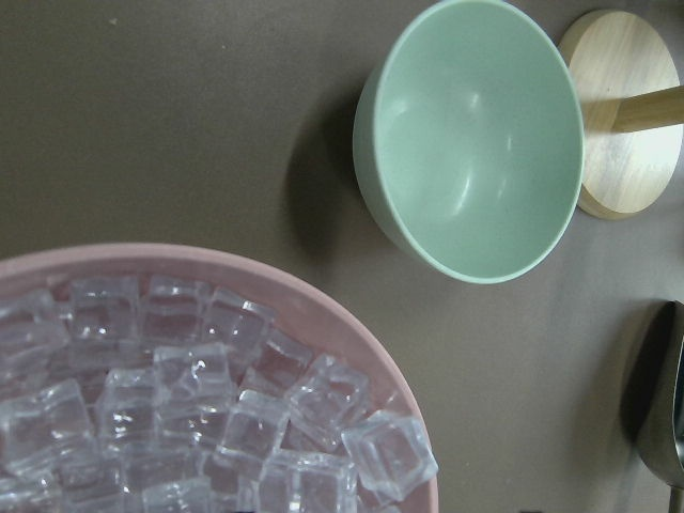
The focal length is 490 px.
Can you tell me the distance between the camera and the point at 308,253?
0.840ft

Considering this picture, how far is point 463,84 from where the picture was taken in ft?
0.918

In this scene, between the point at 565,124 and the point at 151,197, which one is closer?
the point at 151,197

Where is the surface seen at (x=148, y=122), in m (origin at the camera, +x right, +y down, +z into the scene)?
(-0.086, -0.058, 0.217)

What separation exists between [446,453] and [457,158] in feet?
0.594

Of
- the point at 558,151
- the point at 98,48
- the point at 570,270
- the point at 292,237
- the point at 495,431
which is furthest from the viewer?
the point at 570,270

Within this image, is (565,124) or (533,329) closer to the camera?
(565,124)

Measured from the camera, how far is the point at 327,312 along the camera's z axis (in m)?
0.156

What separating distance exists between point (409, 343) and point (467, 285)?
0.054 meters

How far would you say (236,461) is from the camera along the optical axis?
178mm

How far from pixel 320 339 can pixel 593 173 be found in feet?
0.873

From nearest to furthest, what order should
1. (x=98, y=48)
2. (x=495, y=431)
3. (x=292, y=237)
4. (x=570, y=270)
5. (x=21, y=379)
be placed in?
(x=21, y=379) → (x=98, y=48) → (x=292, y=237) → (x=495, y=431) → (x=570, y=270)

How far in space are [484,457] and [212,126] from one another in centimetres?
26.2

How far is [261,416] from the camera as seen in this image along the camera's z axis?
7.10 inches

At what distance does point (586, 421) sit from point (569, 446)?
0.024 m

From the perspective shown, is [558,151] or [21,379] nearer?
[21,379]

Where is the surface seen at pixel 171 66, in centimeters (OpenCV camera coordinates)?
(-7.7, -8.4, 22.0)

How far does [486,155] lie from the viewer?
294 mm

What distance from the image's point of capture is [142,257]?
0.127m

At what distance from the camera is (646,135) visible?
37.7 cm

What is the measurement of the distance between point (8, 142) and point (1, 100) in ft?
0.053

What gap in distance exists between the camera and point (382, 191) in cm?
20.8

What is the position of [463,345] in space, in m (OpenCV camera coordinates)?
(0.075, 0.057, 0.310)
